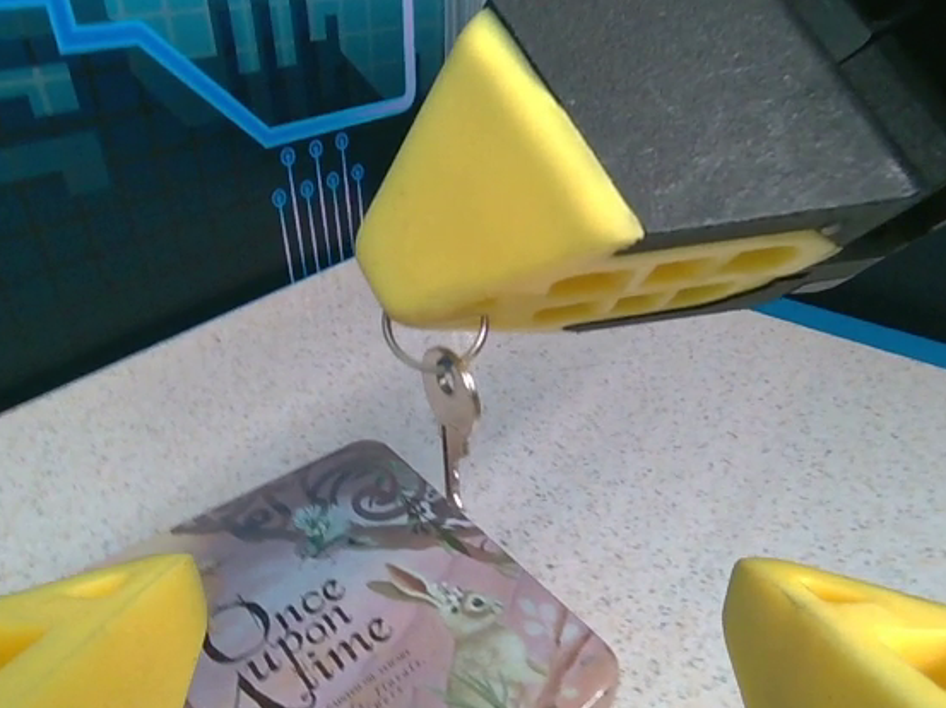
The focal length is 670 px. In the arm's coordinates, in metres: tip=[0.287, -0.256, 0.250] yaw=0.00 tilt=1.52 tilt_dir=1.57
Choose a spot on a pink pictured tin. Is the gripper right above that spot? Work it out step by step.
Pink pictured tin: pixel (378, 631)
Going straight down, the gripper lands: below the picture
Gap right in the picture: about -0.034 m
Gap up in the picture: about 0.106 m
Picture right, in the arm's axes = (cos(yaw), sin(yaw)) = (cos(0.00), sin(0.00)) = (1.000, 0.000)
Picture up, in the arm's axes = (-sin(yaw), cos(yaw)) = (0.000, 1.000)
Move = gap right * picture right + gap up * picture up = -0.034 * (1.000, 0.000) + 0.106 * (0.000, 1.000) = (-0.034, 0.106) m
Target = tip + move = (0.287, -0.256) + (-0.034, 0.106) = (0.253, -0.150) m
Length of the move = sqrt((-0.034)^2 + 0.106^2) = 0.111 m
Lined up (within 0.02 m)? 0.111 >= 0.02, so no
